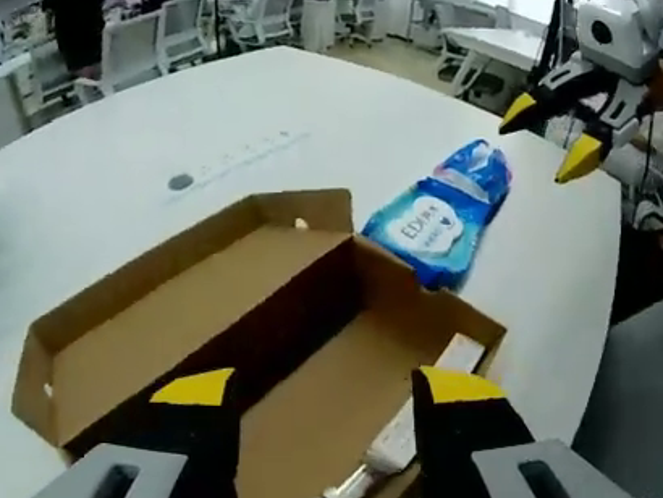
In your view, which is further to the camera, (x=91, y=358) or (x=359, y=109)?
(x=359, y=109)

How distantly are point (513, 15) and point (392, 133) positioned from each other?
14.747 feet

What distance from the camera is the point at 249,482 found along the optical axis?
0.22 m

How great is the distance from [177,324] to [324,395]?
0.14 m

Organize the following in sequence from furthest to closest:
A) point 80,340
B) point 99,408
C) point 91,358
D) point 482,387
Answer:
point 80,340 → point 91,358 → point 99,408 → point 482,387

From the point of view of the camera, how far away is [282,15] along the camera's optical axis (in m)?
2.66

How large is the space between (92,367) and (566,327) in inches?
18.88

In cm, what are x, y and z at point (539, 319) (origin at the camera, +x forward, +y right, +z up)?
(33.6, 23.8, -8.5)

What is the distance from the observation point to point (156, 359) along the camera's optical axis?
0.679 feet

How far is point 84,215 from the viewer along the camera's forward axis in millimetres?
411

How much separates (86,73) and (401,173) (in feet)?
8.13

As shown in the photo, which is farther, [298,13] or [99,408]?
[298,13]

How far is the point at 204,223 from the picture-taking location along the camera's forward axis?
1.164ft

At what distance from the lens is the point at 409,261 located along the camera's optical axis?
1.100 feet

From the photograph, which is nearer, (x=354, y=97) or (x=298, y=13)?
(x=354, y=97)

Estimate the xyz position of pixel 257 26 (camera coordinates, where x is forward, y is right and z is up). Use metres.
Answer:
(2.533, -0.661, 1.969)

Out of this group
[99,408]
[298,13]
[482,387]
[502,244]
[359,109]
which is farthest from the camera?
[298,13]

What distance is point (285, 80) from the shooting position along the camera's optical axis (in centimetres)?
79.7

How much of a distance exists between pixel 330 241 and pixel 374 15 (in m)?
4.96

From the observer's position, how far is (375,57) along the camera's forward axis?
362.3cm

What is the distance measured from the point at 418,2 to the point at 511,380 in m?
5.14

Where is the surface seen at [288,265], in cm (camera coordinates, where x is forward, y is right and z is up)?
(27.4, -3.4, -1.4)

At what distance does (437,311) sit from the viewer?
267 mm
